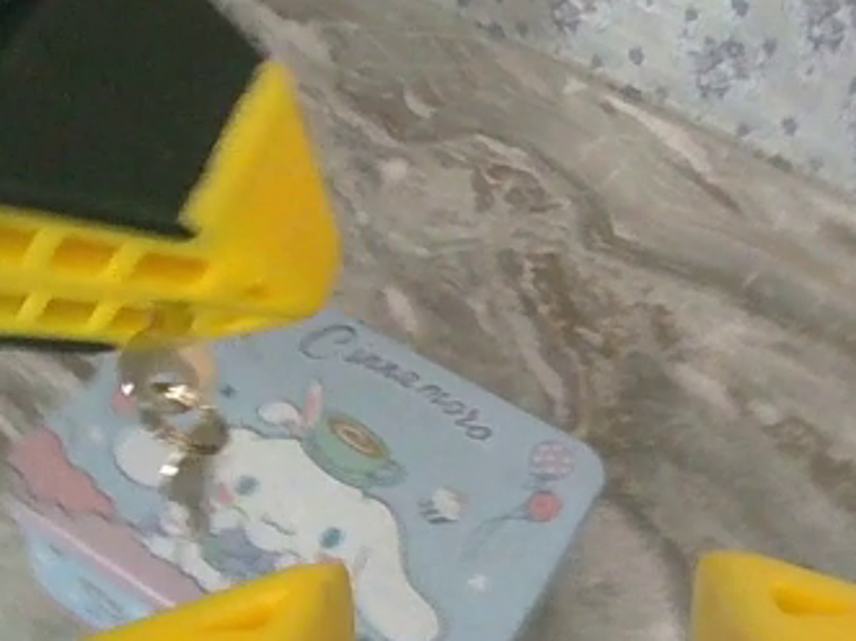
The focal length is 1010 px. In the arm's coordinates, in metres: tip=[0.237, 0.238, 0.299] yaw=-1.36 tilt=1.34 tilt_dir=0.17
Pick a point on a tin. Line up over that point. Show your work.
Tin: at (446, 513)
Spot straight below the gripper: below the image
Offset right in the image ~ 0.008 m
Offset up in the image ~ 0.154 m
Image right, in the arm's axes = (cos(yaw), sin(yaw)) = (cos(-1.36), sin(-1.36)) = (0.209, -0.978)
Image up, in the arm's axes = (-sin(yaw), cos(yaw)) = (0.978, 0.209)
Move = offset right * image right + offset up * image up = 0.008 * (0.209, -0.978) + 0.154 * (0.978, 0.209) = (0.152, 0.024) m
Target = tip + move = (0.237, 0.238) + (0.152, 0.024) = (0.389, 0.262) m
Distance to move = sqrt(0.152**2 + 0.024**2) = 0.154 m
Lined up before moving (within 0.02 m)? 0.154 >= 0.02, so no
